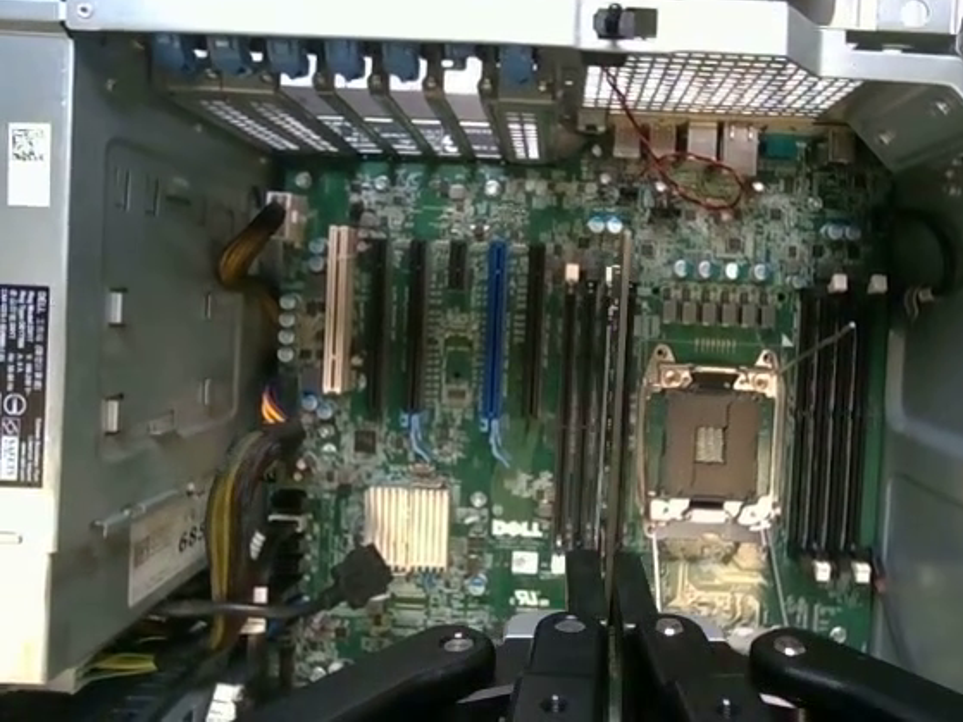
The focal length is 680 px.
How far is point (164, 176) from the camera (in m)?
0.263
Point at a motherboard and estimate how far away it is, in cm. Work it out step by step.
Location: (541, 361)
Endpoints: (301, 417), (881, 384)
Size in the image = √((881 − 301)² + (417 − 384)²) = 581 px
True size ≈ 30.5 cm
Distance from the camera = focal length × true size ÷ size in the image = 680 × 30.5 ÷ 581 = 35.7 cm
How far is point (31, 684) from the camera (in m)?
0.231
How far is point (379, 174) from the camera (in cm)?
35.9
